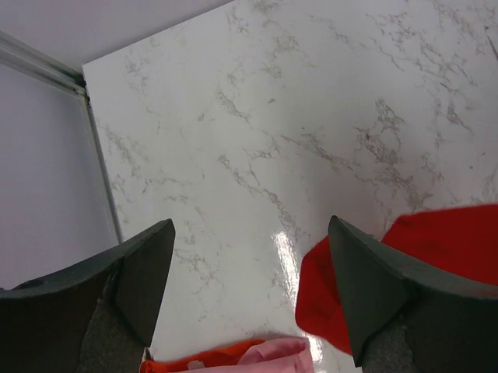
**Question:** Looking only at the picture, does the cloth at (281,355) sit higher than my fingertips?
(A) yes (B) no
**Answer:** (B)

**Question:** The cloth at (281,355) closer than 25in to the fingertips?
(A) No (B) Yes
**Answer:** (B)

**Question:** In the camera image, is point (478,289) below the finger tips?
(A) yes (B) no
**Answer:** (A)

